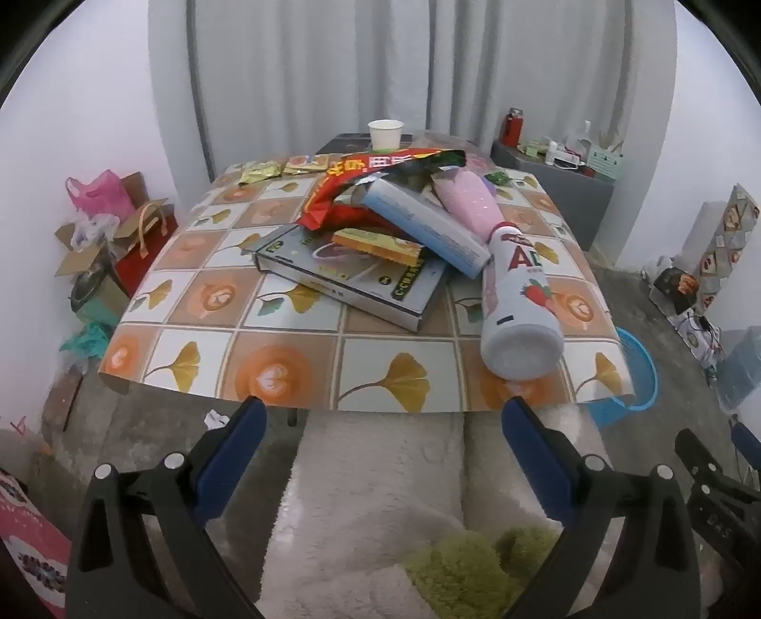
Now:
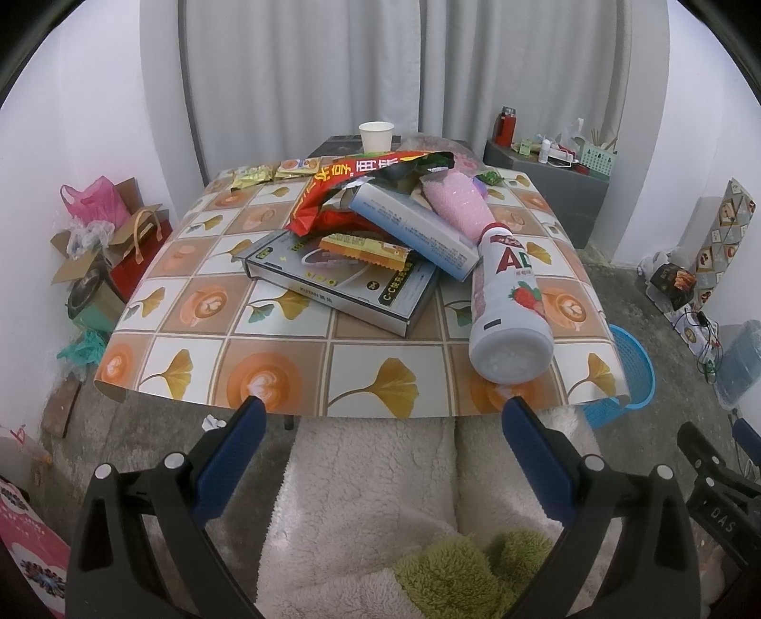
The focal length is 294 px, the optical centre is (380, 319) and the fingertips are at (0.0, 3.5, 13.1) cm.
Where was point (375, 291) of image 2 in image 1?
[388, 286]
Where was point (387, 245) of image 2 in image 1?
[400, 241]
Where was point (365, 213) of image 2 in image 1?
[378, 208]
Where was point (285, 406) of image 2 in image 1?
[295, 400]
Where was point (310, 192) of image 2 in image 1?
[323, 186]
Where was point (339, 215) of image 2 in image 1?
[352, 210]
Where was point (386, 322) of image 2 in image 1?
[398, 317]
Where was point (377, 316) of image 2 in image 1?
[389, 311]
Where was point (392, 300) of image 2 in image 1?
[404, 295]
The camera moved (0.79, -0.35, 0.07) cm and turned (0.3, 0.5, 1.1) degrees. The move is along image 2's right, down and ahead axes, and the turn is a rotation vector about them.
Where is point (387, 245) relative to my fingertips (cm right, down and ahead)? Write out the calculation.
Match in image 1: (400, 241)
Lens distortion: small
Corrected for the turn = (400, 241) rotated by (-0.3, -0.5, -1.1) degrees = (396, 242)
Disparity in x = 396 - 387 = 9 px, too small to triangulate
Depth: about 25.3 cm
Right of the camera = (x - centre x) * depth / focal length = (387 - 380) * 25.3 / 294 = 0.6 cm
Down from the camera = (y - centre y) * depth / focal length = (245 - 319) * 25.3 / 294 = -6.4 cm
Offset = (right, down, depth) - fingertips = (0.6, -6.4, 25.3) - (0.0, 3.5, 13.1) = (0.6, -9.9, 12.2) cm
Between the fingers? no
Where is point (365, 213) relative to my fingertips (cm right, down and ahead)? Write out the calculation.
Match in image 1: (378, 208)
Lens distortion: small
Corrected for the turn = (378, 208) rotated by (-0.3, -0.5, -1.1) degrees = (373, 210)
Disparity in x = 373 - 365 = 8 px, too small to triangulate
Depth: about 26.1 cm
Right of the camera: about -1.4 cm
Down from the camera: about -9.9 cm
Offset = (right, down, depth) - fingertips = (-1.4, -9.9, 26.1) - (0.0, 3.5, 13.1) = (-1.4, -13.4, 13.0) cm
Between the fingers? no
